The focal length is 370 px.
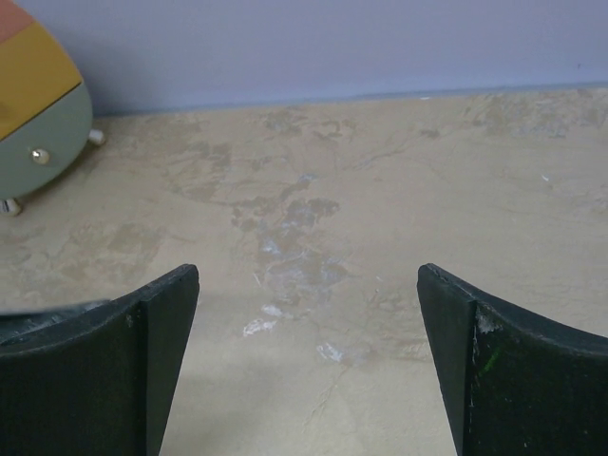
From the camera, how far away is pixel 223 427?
313 mm

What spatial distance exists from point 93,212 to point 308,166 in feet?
0.964

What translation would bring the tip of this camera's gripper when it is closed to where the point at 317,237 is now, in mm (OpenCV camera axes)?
(9, -11, 252)

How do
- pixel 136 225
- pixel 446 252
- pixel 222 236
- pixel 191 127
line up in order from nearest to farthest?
pixel 446 252 → pixel 222 236 → pixel 136 225 → pixel 191 127

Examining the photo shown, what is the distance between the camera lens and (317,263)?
1.260 ft

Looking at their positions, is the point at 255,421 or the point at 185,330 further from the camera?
the point at 255,421

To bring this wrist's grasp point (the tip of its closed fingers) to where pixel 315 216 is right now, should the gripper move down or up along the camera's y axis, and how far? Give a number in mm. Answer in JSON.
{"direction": "up", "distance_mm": 35}

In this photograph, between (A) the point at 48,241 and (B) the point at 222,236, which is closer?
(B) the point at 222,236

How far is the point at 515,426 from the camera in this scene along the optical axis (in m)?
0.080

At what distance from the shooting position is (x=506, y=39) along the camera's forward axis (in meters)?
0.442

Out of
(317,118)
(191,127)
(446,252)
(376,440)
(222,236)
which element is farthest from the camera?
(191,127)

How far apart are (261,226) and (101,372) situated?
34.6 cm

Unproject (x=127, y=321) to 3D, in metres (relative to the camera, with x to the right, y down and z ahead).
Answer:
(-0.046, 0.022, 0.092)

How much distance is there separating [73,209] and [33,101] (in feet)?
0.469

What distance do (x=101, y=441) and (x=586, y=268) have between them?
1.254ft

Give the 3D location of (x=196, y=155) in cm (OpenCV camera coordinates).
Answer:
(-15.9, -10.8, 51.9)

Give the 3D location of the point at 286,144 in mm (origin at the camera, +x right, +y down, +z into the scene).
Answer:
(-32, -117, 494)

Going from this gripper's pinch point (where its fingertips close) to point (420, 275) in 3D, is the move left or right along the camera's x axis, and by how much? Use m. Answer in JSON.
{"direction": "right", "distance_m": 0.045}

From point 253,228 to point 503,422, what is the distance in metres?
0.363

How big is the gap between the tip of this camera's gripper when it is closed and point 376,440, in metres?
0.206

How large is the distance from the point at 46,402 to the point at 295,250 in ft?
1.100

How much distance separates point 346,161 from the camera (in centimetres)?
45.6

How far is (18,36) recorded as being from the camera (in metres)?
0.435

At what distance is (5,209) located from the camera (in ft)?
1.663

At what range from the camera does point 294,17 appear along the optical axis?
46.5 centimetres

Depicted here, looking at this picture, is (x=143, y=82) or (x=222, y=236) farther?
(x=143, y=82)

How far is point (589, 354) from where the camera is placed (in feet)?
0.195
